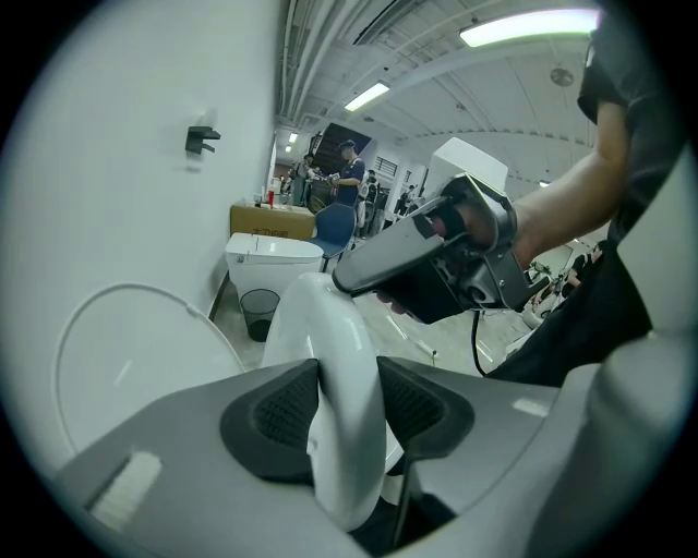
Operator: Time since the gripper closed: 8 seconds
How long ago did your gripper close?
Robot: My gripper closed 8 seconds ago.
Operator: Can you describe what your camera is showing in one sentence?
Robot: My gripper is holding a curved, glossy white object in a white-walled room, with a person's arm gripping a handheld device beside it and a toilet, a wire bin, a blue chair and other people in the background.
Operator: please estimate depth for the toilet seat at 328,328
Use a full sentence.
Robot: The toilet seat at 328,328 lies at roughly 0.10 metres from the camera.
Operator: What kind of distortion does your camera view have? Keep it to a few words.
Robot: Fisheye distortion with dark corners.
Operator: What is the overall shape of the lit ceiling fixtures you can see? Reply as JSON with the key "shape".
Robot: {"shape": "long rectangle"}
Operator: Looking at this photo, what's the depth of the surface at 443,197? Use a full sentence.
Robot: From the look of it, the surface at 443,197 is 0.10 metres from the camera.
